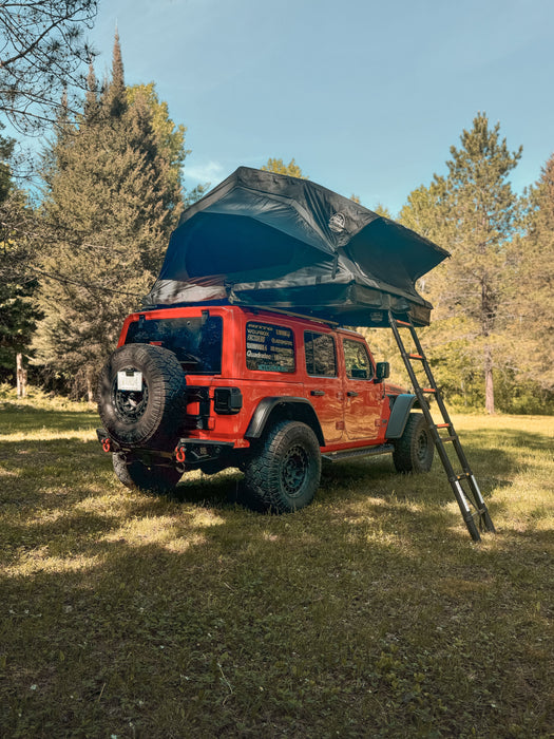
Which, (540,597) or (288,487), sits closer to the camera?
(540,597)

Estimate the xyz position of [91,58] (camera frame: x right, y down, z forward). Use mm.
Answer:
(-2527, -4228, 7398)

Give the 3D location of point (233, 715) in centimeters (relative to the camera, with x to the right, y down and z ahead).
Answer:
(-18, 148, 232)

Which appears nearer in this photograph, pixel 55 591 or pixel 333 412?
pixel 55 591

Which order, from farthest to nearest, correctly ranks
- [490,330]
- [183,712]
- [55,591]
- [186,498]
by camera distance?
[490,330] > [186,498] > [55,591] > [183,712]

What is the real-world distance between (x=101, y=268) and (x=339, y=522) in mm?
18277

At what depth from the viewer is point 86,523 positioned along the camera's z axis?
16.2 feet

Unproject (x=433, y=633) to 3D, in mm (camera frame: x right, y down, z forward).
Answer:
(883, 1494, 3074)

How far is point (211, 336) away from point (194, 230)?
52.3 inches

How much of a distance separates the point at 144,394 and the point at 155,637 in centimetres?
242

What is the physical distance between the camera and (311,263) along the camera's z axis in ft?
17.2

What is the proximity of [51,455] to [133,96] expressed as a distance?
3446 cm

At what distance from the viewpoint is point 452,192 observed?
28.3 meters

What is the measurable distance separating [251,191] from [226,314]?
4.19 feet

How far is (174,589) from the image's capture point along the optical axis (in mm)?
3578

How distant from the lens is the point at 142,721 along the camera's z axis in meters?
2.25

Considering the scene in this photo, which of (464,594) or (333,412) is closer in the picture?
(464,594)

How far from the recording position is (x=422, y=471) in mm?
7871

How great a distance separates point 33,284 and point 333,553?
2143 cm

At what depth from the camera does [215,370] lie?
5184 mm

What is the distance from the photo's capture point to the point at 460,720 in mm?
2330

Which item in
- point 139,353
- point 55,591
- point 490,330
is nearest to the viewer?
point 55,591

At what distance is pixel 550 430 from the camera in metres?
15.8
